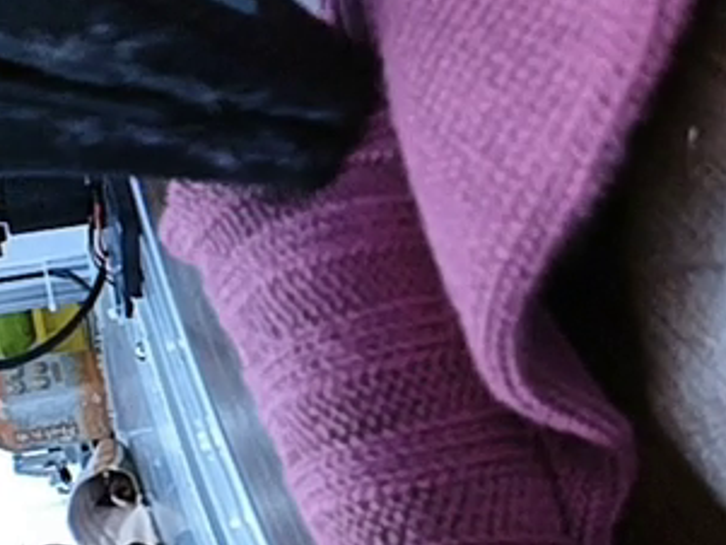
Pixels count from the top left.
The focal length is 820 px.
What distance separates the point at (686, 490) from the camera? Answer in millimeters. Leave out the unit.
71
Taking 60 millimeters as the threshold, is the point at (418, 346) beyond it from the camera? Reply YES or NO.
YES
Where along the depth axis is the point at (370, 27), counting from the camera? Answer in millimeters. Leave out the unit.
89
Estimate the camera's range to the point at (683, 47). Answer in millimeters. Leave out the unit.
62
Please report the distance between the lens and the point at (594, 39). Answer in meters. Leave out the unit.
0.059
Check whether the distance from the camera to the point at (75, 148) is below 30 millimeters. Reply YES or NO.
NO
